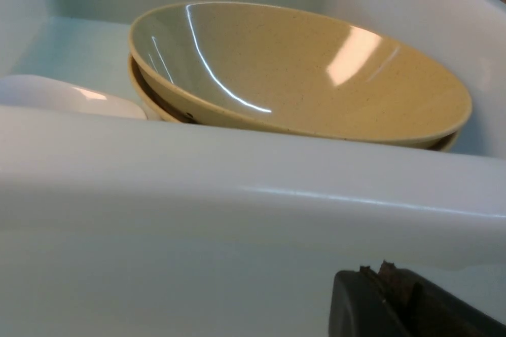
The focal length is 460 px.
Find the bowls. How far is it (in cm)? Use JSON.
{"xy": [305, 76], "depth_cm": 40.5}
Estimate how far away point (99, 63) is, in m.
0.497
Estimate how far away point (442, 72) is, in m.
0.316
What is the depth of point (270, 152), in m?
0.141
